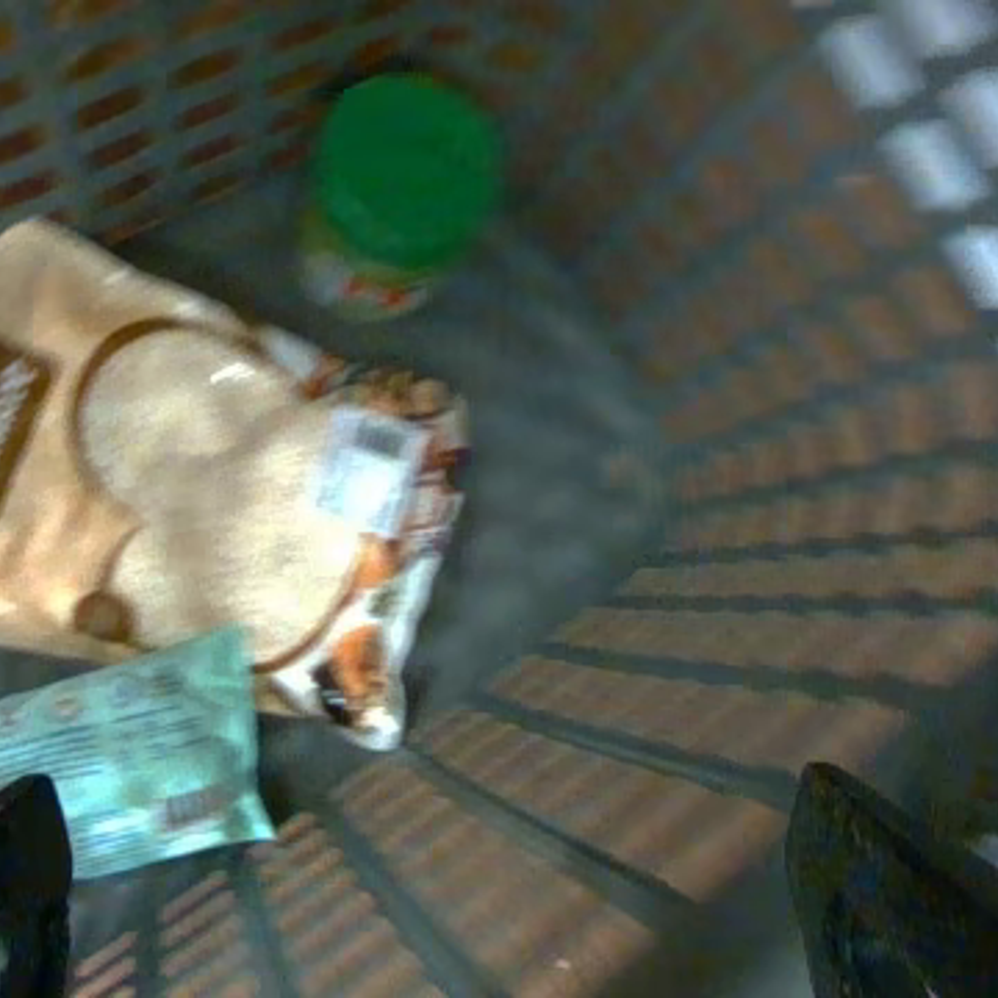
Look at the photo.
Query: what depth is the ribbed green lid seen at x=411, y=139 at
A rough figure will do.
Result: 33 cm.
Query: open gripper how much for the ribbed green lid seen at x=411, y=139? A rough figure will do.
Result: 7 cm.
